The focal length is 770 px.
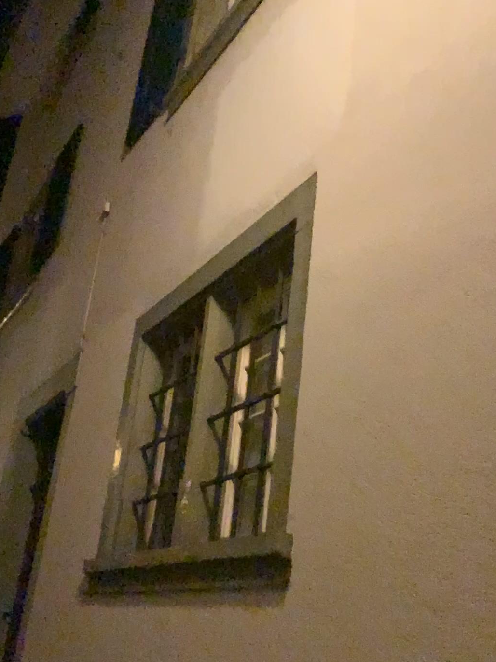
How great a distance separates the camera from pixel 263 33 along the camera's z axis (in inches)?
152

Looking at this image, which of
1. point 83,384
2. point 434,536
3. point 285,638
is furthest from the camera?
point 83,384

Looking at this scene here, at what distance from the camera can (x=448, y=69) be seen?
2.27 meters

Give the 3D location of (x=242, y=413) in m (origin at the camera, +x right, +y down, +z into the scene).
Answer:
(-0.02, 0.33, 3.10)

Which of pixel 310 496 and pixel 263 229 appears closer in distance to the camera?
pixel 310 496

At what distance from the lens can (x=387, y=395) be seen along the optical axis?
6.92 ft

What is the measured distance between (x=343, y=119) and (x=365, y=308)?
0.81 metres

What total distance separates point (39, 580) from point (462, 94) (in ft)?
12.6

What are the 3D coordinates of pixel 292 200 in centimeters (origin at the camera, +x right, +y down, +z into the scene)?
(17, -50, 298)

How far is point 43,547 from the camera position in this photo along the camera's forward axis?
482 centimetres

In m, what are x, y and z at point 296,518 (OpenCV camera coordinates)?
(0.15, 0.58, 2.36)

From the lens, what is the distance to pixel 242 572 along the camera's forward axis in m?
2.49

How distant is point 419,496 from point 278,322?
1328 millimetres

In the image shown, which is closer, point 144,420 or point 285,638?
point 285,638

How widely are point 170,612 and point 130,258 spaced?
2.62m

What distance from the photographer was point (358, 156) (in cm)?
262

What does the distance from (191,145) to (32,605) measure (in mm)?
2945

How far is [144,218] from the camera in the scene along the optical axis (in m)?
4.96

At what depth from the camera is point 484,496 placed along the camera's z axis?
5.49 ft

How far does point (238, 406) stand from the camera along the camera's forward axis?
3149 mm

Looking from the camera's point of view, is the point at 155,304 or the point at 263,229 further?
the point at 155,304

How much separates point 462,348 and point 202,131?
2.83 m

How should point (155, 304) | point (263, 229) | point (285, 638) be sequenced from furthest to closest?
1. point (155, 304)
2. point (263, 229)
3. point (285, 638)
